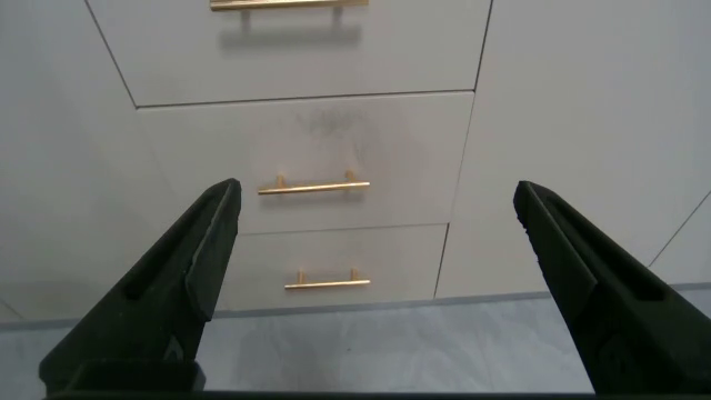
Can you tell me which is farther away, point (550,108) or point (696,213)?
point (696,213)
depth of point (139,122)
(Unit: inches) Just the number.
17.6
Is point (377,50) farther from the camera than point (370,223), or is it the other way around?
point (370,223)
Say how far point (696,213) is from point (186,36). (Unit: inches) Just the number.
34.0
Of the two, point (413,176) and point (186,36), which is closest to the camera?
point (186,36)
